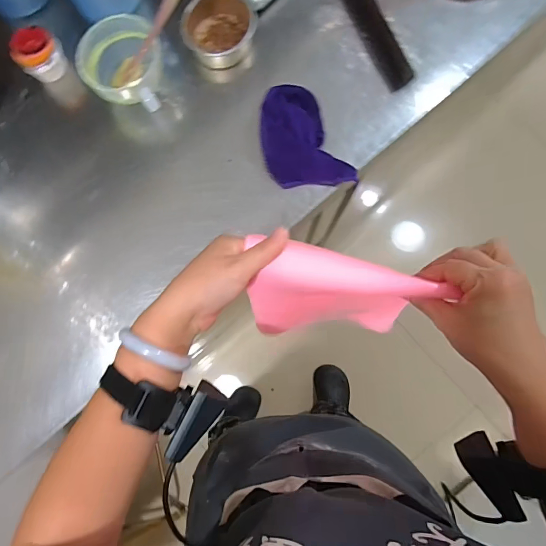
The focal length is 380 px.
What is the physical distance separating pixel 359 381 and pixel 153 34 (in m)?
1.155

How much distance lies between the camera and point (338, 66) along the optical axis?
644 millimetres

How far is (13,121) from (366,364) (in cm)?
117.1

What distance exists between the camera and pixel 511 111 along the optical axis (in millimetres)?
1646

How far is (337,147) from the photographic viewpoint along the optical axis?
0.610 metres

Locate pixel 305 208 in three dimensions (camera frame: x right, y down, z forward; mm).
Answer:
(46, -97, 601)

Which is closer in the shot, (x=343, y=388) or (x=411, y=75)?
(x=411, y=75)

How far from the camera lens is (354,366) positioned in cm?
133.2

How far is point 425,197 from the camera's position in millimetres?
1939

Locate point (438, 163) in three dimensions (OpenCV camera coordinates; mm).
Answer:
(725, -485, 1822)

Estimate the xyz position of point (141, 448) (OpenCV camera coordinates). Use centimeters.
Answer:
(-10.8, 14.3, 29.1)

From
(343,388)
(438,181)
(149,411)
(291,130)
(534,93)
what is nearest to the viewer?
(149,411)

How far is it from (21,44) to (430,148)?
1.653 metres

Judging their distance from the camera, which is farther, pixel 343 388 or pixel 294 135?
pixel 343 388

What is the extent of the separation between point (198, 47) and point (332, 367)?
105.5 cm

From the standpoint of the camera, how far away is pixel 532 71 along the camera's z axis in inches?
62.51

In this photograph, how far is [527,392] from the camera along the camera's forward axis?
303 mm

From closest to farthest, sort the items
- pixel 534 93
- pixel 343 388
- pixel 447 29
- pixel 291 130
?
pixel 291 130, pixel 447 29, pixel 343 388, pixel 534 93

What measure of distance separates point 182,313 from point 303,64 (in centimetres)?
53.2

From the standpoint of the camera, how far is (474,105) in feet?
5.458

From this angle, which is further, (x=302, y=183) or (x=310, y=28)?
(x=310, y=28)

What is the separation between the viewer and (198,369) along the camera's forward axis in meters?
1.304

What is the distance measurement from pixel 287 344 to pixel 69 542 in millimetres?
1128
